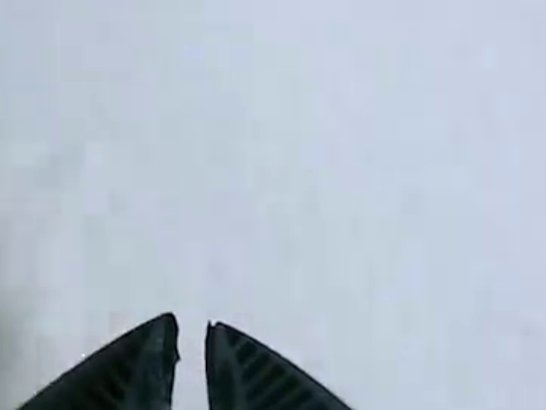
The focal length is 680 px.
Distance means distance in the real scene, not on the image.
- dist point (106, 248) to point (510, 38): 6 inches
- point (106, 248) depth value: 8 inches
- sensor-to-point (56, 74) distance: 9 inches
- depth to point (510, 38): 10 inches
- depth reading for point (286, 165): 9 inches
